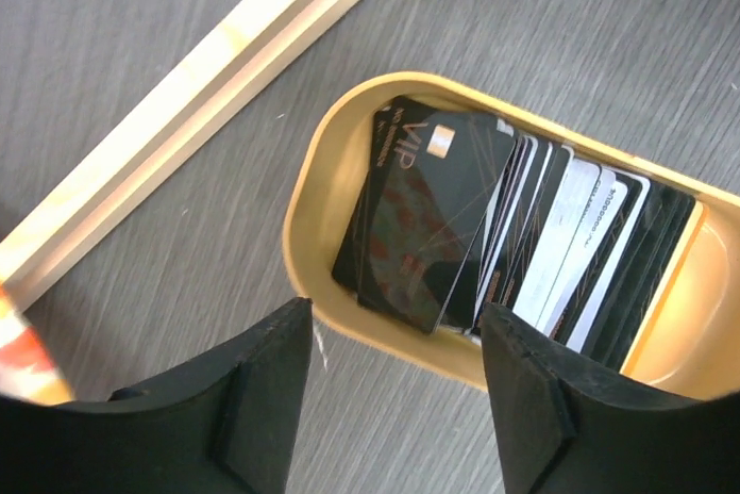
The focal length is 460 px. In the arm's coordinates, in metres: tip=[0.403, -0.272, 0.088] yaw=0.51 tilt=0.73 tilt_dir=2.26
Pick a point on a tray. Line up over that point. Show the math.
Tray: at (729, 331)
Going straight down, the gripper lands at: (413, 281)
Offset right in the image ≈ 0.131 m
Offset up in the image ≈ -0.020 m
Image right, in the arm's axes = (cos(yaw), sin(yaw)) = (cos(0.51), sin(0.51)) = (0.873, 0.488)
Image up, in the arm's axes = (-sin(yaw), cos(yaw)) = (-0.488, 0.873)
Move = offset right × image right + offset up × image up = 0.131 × (0.873, 0.488) + (-0.020) × (-0.488, 0.873) = (0.124, 0.046) m
New position = tip + move = (0.403, -0.272) + (0.124, 0.046) = (0.527, -0.226) m
Distance to move = √(0.124² + 0.046²) = 0.132 m
Lined up before the move (within 0.02 m)? 0.132 ≥ 0.02, so no
